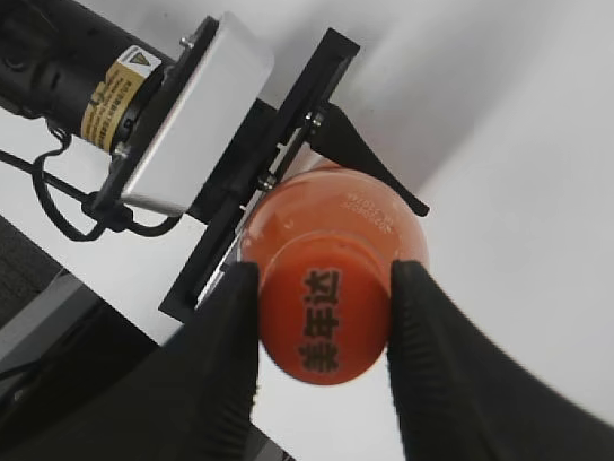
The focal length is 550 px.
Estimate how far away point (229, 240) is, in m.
0.266
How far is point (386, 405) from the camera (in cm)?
36.2
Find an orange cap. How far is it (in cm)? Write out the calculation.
Location: (323, 294)
Opposite edges: (325, 234), (325, 384)
Size in pixels = 384 - 234 = 150 px
Real size ≈ 3.0 cm
Distance from the camera = focal length × real size / size in pixels = 550 × 3.0 / 150 = 11.0 cm
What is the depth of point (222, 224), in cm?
25.7
